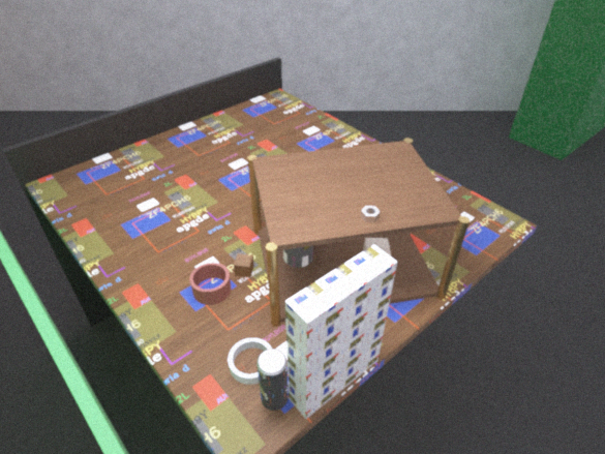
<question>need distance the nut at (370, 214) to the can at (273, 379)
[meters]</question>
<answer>approx. 0.362 m</answer>
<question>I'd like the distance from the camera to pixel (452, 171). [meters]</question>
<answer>approx. 2.714 m</answer>
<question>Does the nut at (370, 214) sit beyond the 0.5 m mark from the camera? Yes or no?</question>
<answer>yes</answer>
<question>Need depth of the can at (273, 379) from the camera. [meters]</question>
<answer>approx. 0.809 m</answer>
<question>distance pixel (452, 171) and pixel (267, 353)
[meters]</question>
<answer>approx. 2.177 m</answer>
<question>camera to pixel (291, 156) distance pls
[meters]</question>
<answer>approx. 1.108 m</answer>
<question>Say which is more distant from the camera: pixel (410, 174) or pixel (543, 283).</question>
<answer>pixel (543, 283)</answer>
